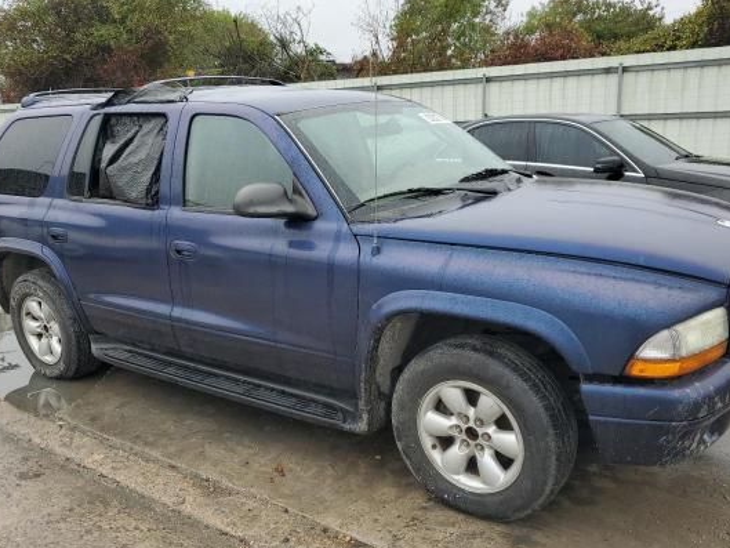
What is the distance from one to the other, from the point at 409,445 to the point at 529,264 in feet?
3.25

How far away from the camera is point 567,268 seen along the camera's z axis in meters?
2.59

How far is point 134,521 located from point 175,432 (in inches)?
35.0

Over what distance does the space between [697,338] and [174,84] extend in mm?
3470

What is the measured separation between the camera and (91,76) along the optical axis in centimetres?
2594

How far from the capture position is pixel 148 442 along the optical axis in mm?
3906

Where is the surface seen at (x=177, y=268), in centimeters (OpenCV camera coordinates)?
(-99, -3, 373)

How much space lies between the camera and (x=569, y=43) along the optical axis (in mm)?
18984

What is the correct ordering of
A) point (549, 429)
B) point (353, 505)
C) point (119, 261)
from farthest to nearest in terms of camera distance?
point (119, 261) > point (353, 505) > point (549, 429)

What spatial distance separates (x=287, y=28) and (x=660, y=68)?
550 inches

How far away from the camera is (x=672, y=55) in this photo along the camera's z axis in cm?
1120

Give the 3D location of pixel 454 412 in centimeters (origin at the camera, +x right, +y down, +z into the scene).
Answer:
(38, 58, 291)

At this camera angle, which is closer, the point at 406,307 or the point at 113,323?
the point at 406,307

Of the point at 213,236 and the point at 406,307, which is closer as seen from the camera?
the point at 406,307

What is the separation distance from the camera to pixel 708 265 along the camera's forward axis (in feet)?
8.32

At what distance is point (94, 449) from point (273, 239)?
5.36ft

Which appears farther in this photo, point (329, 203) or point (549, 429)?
point (329, 203)

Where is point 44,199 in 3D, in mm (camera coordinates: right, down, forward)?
(-2030, -472, 4503)

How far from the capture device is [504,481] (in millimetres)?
2847

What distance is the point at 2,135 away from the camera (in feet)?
16.4

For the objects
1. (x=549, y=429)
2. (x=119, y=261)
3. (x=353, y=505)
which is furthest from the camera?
(x=119, y=261)

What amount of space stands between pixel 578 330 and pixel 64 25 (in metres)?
27.3

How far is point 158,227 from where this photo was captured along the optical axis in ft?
12.4
